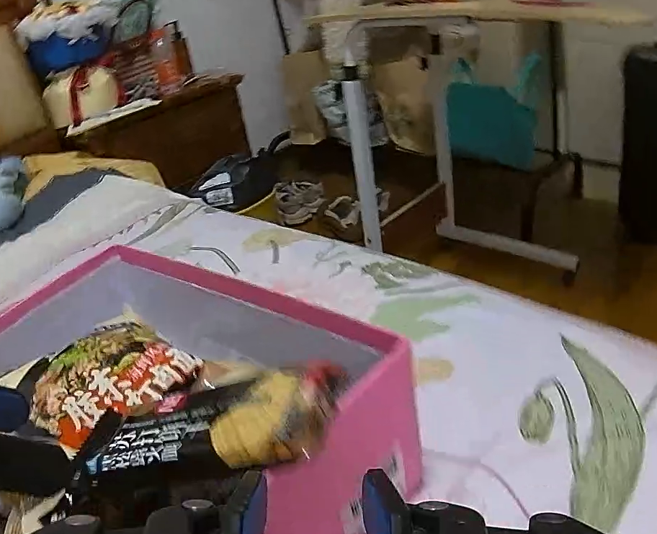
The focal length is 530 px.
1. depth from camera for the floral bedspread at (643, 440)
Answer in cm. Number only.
28.8
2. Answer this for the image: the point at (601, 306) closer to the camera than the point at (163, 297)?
No
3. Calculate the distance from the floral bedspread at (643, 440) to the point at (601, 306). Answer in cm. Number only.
91.8
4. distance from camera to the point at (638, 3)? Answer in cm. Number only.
117.4
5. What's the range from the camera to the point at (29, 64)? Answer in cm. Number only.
117.9
